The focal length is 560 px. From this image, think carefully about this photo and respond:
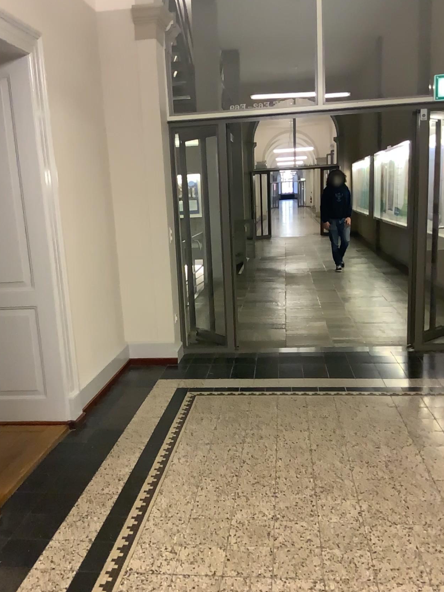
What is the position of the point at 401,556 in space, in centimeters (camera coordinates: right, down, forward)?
(74, 107, 232)

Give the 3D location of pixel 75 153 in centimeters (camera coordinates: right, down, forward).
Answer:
(-106, -102, 405)

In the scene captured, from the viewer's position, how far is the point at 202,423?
12.2 feet

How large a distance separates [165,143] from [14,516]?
3.26 m

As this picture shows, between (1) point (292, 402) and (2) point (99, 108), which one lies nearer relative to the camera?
(1) point (292, 402)

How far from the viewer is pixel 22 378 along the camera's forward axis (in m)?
3.73

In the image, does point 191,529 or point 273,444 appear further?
point 273,444

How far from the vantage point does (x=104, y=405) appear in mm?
4114

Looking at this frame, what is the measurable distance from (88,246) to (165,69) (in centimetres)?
168

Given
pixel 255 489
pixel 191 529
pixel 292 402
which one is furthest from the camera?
pixel 292 402

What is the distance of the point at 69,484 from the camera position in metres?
2.98

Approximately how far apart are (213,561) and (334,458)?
1.09 meters

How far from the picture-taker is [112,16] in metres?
4.60

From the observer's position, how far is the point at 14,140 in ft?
11.3

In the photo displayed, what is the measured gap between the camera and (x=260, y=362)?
4.88 meters

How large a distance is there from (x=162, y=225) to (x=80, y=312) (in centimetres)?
124

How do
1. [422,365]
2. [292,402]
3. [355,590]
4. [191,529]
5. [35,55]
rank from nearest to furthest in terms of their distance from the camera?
[355,590] < [191,529] < [35,55] < [292,402] < [422,365]

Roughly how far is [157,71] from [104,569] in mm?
3839

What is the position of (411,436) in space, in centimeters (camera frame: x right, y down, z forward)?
(114, 85, 340)

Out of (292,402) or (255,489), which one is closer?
(255,489)

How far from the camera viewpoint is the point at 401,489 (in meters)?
2.82

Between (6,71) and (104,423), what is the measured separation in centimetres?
230

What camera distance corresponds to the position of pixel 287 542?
2.42m
